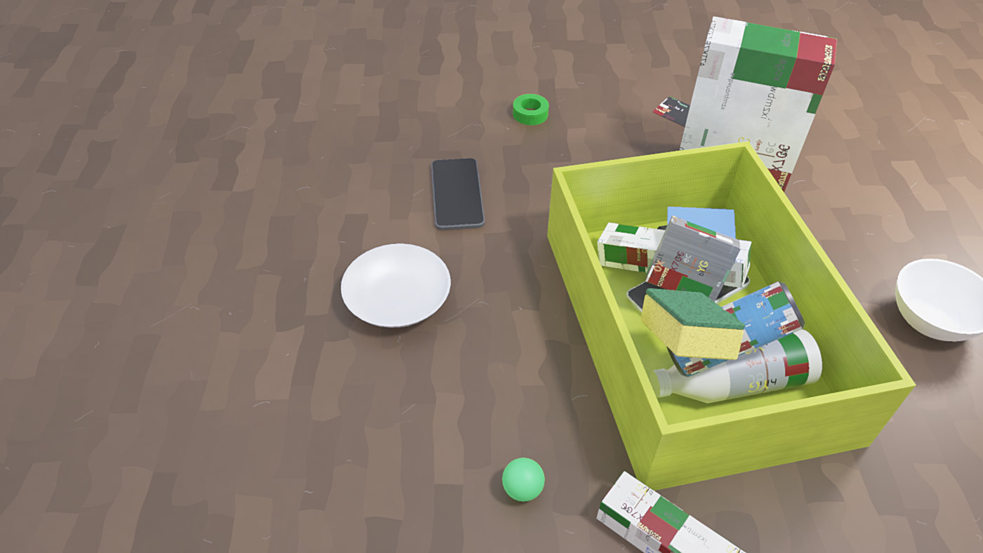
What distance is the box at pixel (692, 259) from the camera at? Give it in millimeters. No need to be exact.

879

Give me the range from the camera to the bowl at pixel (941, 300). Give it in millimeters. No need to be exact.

967

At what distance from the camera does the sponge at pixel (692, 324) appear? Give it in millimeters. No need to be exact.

743

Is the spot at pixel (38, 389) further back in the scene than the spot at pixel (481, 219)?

nope

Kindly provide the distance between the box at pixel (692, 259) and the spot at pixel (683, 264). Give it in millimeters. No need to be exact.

12

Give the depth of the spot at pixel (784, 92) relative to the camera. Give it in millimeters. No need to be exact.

990

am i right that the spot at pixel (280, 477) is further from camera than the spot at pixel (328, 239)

nope

